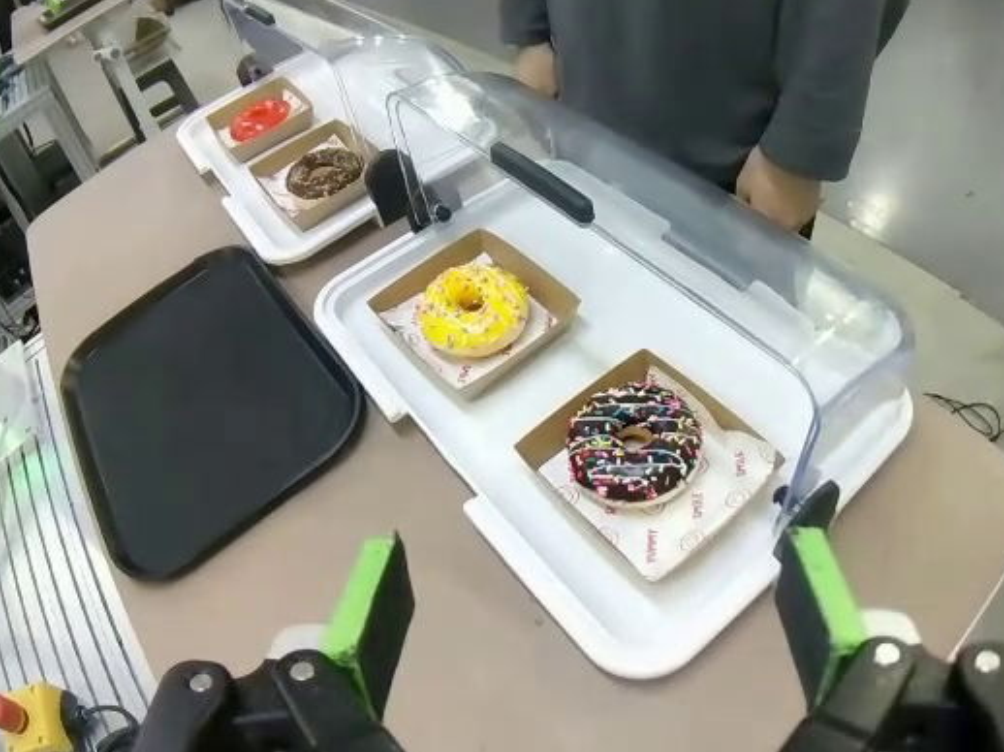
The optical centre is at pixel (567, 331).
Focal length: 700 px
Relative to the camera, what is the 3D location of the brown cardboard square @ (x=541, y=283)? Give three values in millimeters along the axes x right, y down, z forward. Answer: (-21, -41, 593)
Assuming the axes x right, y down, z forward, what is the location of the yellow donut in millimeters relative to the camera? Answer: (-80, -20, 596)
